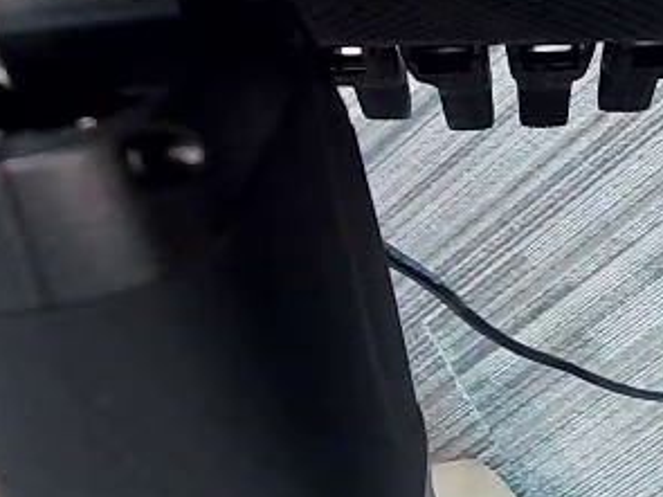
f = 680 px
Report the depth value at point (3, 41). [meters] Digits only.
0.054
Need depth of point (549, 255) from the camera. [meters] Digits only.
0.613
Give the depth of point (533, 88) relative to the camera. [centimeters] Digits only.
11.9
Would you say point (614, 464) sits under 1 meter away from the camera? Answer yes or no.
Yes
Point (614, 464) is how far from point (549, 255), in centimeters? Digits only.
19.2
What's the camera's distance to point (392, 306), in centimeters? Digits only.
7.6
